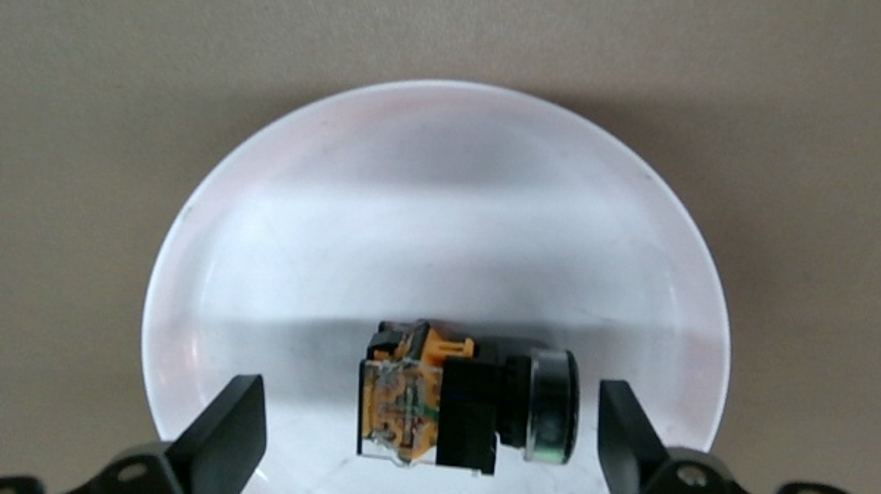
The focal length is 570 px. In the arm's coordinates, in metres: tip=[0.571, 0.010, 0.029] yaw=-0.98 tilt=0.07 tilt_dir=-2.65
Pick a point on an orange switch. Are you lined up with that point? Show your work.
Orange switch: pixel (428, 413)
Going straight down, the gripper lands at: (438, 379)
Offset right in the image ≈ -0.003 m
Offset up in the image ≈ -0.011 m
Image right, in the arm's axes = (cos(yaw), sin(yaw)) = (cos(-0.98), sin(-0.98)) = (0.557, -0.830)
Image up, in the arm's axes = (-sin(yaw), cos(yaw)) = (0.830, 0.557)
Move = offset right · image right + offset up · image up = -0.003 · (0.557, -0.830) + (-0.011) · (0.830, 0.557) = (-0.011, -0.004) m
Target = tip + move = (0.571, 0.010) + (-0.011, -0.004) = (0.560, 0.006) m
Distance to move = √((-0.011)² + (-0.004)²) = 0.012 m
Lined up (within 0.02 m)? 0.012 < 0.02, so yes
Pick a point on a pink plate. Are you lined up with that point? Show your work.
Pink plate: pixel (293, 212)
Going straight down, the gripper lands at: (438, 379)
Offset right in the image ≈ -0.047 m
Offset up in the image ≈ 0.047 m
Image right, in the arm's axes = (cos(yaw), sin(yaw)) = (cos(-0.98), sin(-0.98)) = (0.557, -0.830)
Image up, in the arm's axes = (-sin(yaw), cos(yaw)) = (0.830, 0.557)
Move = offset right · image right + offset up · image up = -0.047 · (0.557, -0.830) + 0.047 · (0.830, 0.557) = (0.013, 0.065) m
Target = tip + move = (0.571, 0.010) + (0.013, 0.065) = (0.584, 0.075) m
Distance to move = √(0.013² + 0.065²) = 0.066 m
Lined up (within 0.02 m)? 0.066 ≥ 0.02, so no
